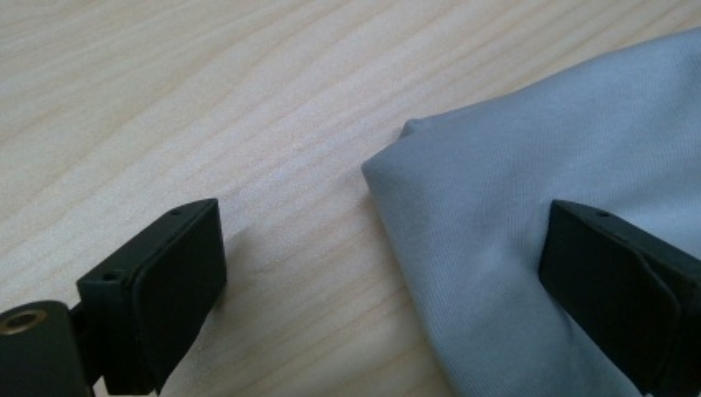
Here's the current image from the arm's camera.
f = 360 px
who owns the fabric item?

Can't tell who owns it from a photo.

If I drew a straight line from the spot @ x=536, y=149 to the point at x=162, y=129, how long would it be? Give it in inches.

4.3 inches

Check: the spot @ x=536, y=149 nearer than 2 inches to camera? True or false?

False

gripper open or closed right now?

It's open, with a wide gap between the two fingers.

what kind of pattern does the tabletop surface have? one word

woodgrain

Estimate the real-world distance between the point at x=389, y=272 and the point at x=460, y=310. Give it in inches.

0.9 inches

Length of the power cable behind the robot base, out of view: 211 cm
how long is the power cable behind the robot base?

The power cable is 211 cm long.

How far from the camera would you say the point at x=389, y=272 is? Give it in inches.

4.0 inches

